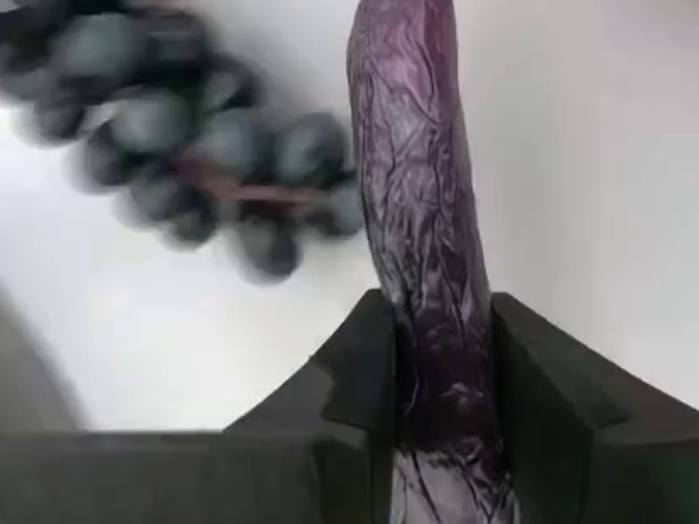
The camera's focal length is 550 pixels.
- is the fruit seen at 311,142 left of the jaws
Return a boolean.
- true
- wrist view, how much up or down to line the jaws with the fruit seen at 311,142? Use inches.
- up: 1.2 in
- Fingertips to the slim dark purple eggplant seen at 449,489, what's the distance? Use inches.
- 1.3 in
- how far forward must the claw go to be level with the fruit seen at 311,142
Use inches.
- 1.2 in
